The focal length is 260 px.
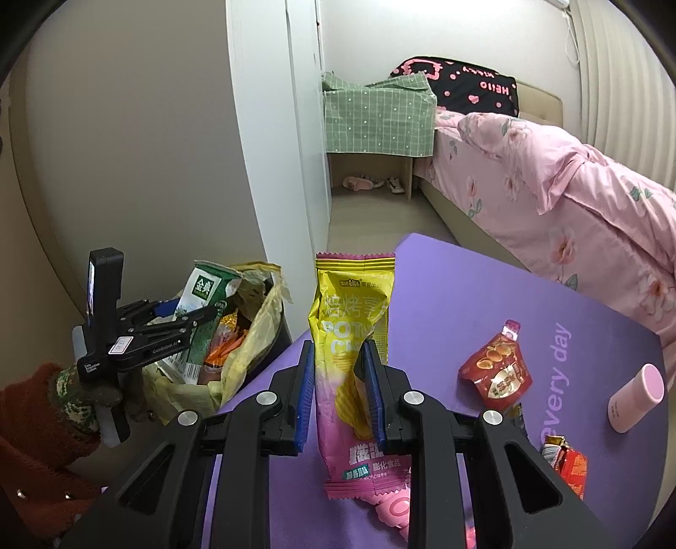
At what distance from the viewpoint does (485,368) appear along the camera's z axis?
0.21 m

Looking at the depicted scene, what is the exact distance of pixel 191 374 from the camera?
0.846 ft

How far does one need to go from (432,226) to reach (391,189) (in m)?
0.59

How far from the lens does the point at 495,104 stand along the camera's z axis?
1363 mm

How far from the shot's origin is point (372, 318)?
12.3cm

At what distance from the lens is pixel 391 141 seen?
145.2 centimetres

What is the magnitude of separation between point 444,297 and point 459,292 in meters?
0.03

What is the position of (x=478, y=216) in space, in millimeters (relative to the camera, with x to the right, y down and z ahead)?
(591, -286, 973)

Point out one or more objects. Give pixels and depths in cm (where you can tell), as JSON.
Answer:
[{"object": "pink flower-print quilt", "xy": [562, 189]}, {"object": "green checked cloth", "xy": [376, 122], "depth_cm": 140.1}]

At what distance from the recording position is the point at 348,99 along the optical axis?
1320 mm

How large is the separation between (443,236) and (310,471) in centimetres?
140.0

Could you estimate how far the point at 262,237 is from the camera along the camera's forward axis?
0.35 metres

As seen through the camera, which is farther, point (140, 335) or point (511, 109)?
point (511, 109)

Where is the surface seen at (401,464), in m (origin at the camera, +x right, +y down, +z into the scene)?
(0.025, 0.073, 0.086)

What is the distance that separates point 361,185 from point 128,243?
1831 mm

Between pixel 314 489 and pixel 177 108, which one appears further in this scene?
pixel 177 108

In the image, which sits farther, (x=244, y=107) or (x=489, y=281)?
(x=489, y=281)

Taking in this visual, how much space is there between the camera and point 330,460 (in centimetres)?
9.1
